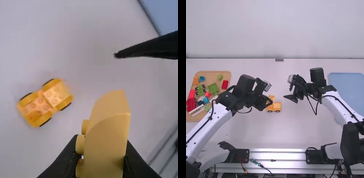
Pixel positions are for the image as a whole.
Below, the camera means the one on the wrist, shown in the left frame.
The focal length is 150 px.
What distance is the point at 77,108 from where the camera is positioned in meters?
0.314

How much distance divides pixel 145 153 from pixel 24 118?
0.296 metres

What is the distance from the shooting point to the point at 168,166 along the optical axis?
34.4 centimetres

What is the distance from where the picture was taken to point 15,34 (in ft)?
0.966

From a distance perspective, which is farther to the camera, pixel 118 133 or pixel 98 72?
pixel 98 72

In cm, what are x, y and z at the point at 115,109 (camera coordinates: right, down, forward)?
(1.2, 0.9, 6.5)

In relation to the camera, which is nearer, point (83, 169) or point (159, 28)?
point (83, 169)

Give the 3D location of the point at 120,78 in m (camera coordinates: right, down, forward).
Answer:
(0.082, -0.027, 0.367)

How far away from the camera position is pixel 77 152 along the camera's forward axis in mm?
74

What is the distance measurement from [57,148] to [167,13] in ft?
1.708

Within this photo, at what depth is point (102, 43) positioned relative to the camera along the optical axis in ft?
1.195

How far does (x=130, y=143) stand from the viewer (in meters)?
0.075

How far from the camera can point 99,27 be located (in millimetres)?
368

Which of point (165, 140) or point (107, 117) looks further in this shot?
point (165, 140)

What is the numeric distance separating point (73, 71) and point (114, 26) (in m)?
0.177

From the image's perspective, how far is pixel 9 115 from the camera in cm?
26.8

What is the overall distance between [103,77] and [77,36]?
114mm
